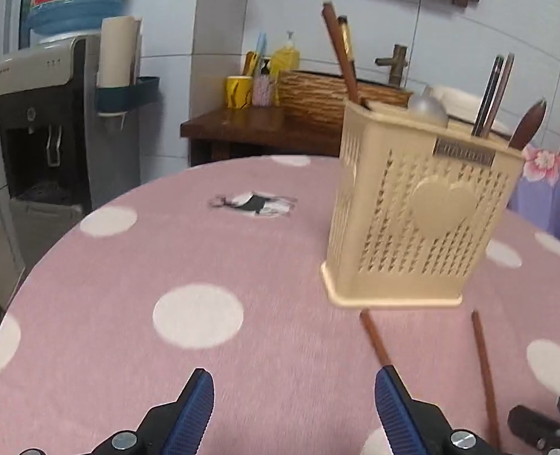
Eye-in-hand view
Input: Tell me if the spot at pixel [272, 354] is farther away than the spot at pixel [293, 183]. (yes/no)
Output: no
Input: Check whether the distance from the camera to the spot at pixel [12, 339] exceeds 40 centimetres. (yes/no)
Output: no
Input: What is the depth value of the spot at pixel [410, 230] (centimeters)? No need to be exact. Number only.
Output: 24
